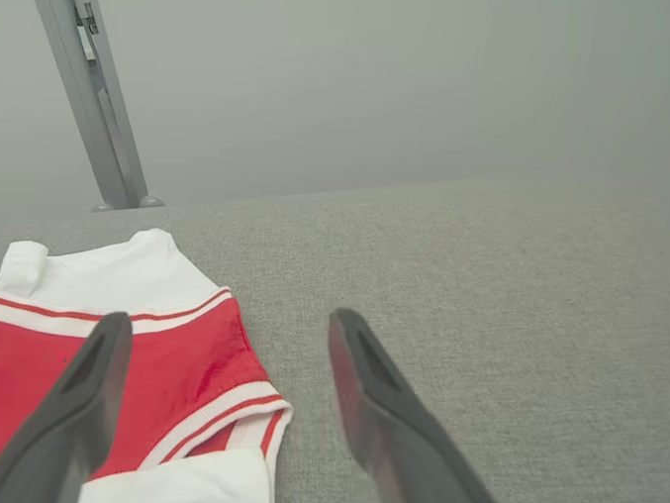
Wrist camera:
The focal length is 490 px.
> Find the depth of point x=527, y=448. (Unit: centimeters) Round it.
Approximately 21 cm.
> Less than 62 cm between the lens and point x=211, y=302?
Yes
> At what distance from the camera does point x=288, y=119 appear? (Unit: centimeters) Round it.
That's 66 cm.
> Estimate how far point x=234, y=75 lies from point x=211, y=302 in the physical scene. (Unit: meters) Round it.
It's about 0.45 m.
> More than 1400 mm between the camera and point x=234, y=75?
No
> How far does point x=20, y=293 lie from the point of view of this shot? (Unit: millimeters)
About 263 mm.
